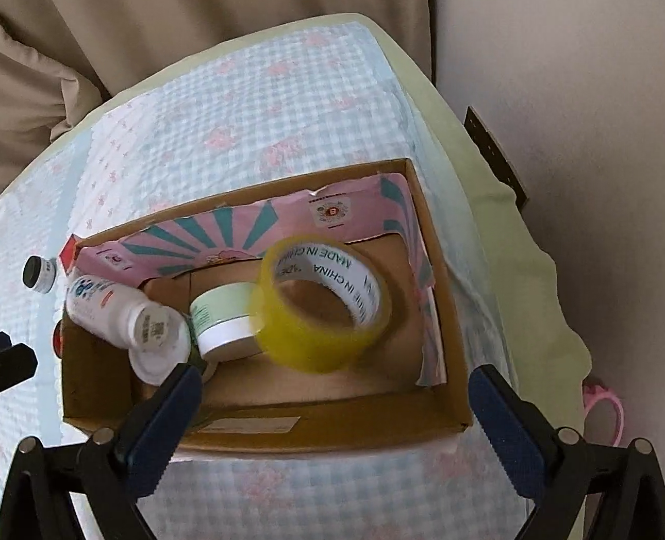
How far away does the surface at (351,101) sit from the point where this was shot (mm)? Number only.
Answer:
350
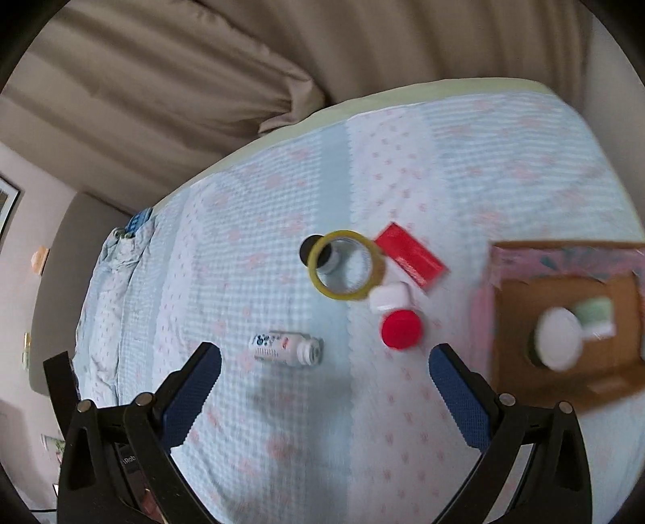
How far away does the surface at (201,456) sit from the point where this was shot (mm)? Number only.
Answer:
374
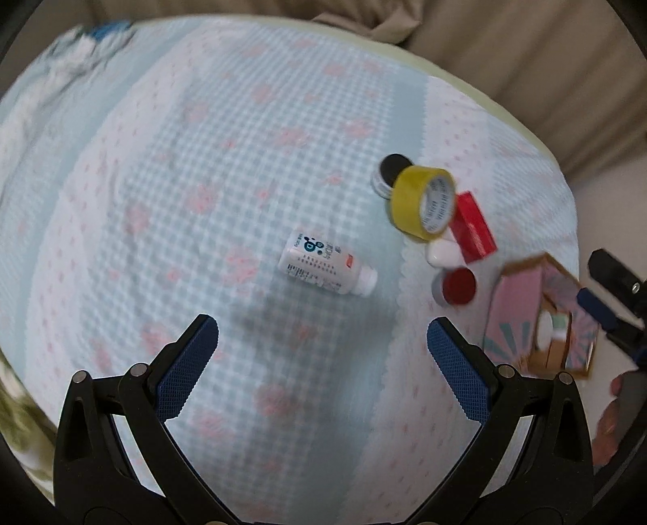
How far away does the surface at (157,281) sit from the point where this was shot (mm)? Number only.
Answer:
249
